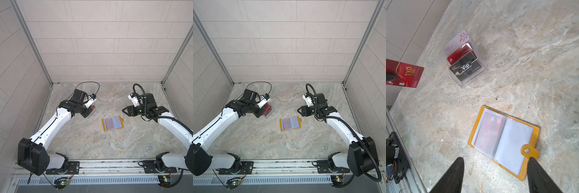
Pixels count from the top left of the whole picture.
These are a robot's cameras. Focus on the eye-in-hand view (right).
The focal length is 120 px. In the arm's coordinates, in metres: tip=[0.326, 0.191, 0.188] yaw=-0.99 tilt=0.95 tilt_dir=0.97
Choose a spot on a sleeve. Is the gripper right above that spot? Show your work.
Sleeve: at (484, 143)
Spot straight below the gripper: (531, 154)
Offset right in the picture ≈ -0.106 m
Offset up in the picture ≈ 0.021 m
Picture right, in the arm's axes = (cos(yaw), sin(yaw)) = (cos(-0.99), sin(-0.99)) = (0.549, -0.836)
Picture up, in the arm's axes = (-sin(yaw), cos(yaw)) = (0.836, 0.549)
Move = offset right * picture right + offset up * picture up = -0.106 * (0.549, -0.836) + 0.021 * (0.836, 0.549) = (-0.041, 0.100) m
Target = tip + move = (0.326, 0.191) + (-0.041, 0.100) = (0.285, 0.291) m
Length of the move = sqrt((-0.041)^2 + 0.100^2) = 0.108 m
Lined up (within 0.02 m)? 0.108 >= 0.02, so no
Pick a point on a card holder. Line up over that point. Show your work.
Card holder: at (534, 129)
Spot straight below the gripper: (531, 154)
Offset right in the picture ≈ 0.014 m
Offset up in the picture ≈ 0.045 m
Picture right, in the arm's axes = (cos(yaw), sin(yaw)) = (cos(-0.99), sin(-0.99)) = (0.549, -0.836)
Picture up, in the arm's axes = (-sin(yaw), cos(yaw)) = (0.836, 0.549)
Move = offset right * picture right + offset up * picture up = 0.014 * (0.549, -0.836) + 0.045 * (0.836, 0.549) = (0.045, 0.013) m
Target = tip + move = (0.326, 0.191) + (0.045, 0.013) = (0.371, 0.204) m
Length of the move = sqrt(0.045^2 + 0.013^2) = 0.047 m
Lined up already (within 0.02 m)? 0.047 >= 0.02, so no
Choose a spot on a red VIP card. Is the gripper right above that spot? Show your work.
Red VIP card: at (405, 74)
Spot straight below the gripper: (531, 154)
Offset right in the picture ≈ -0.178 m
Offset up in the picture ≈ 0.131 m
Picture right, in the arm's axes = (cos(yaw), sin(yaw)) = (cos(-0.99), sin(-0.99)) = (0.549, -0.836)
Picture up, in the arm's axes = (-sin(yaw), cos(yaw)) = (0.836, 0.549)
Move = offset right * picture right + offset up * picture up = -0.178 * (0.549, -0.836) + 0.131 * (0.836, 0.549) = (0.012, 0.221) m
Target = tip + move = (0.326, 0.191) + (0.012, 0.221) = (0.338, 0.412) m
Length of the move = sqrt(0.012^2 + 0.221^2) = 0.221 m
Lined up (within 0.02 m)? 0.221 >= 0.02, so no
